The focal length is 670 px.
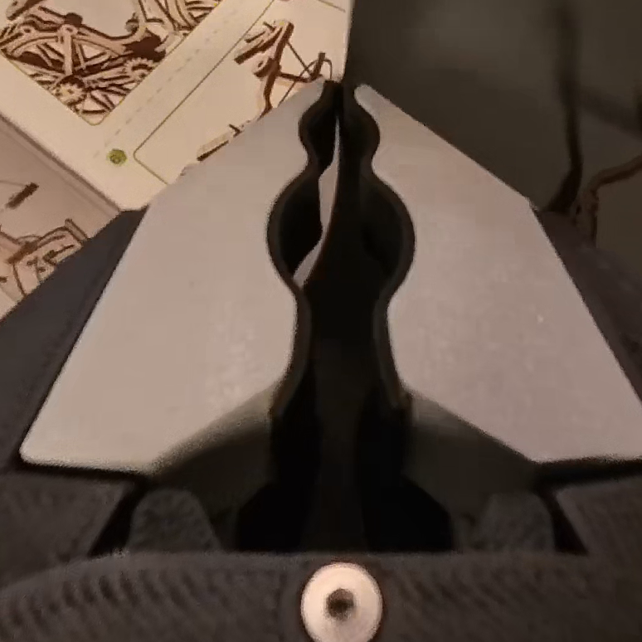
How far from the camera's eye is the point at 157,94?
159 mm

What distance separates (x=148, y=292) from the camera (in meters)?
0.085

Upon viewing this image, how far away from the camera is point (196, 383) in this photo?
7.6cm

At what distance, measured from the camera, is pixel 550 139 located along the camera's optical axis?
0.615 feet

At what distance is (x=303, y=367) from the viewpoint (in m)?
0.077

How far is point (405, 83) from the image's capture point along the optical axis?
0.179 meters

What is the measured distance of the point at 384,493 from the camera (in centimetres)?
15.6

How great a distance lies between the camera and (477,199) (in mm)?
96

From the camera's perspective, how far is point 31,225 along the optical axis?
0.138 m

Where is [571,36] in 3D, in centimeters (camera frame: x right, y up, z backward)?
(8.2, 9.2, -19.9)

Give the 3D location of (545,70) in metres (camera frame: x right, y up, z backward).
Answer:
(0.070, 0.078, -0.193)

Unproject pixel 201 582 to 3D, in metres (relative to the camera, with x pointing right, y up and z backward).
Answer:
(-0.009, -0.019, -0.059)
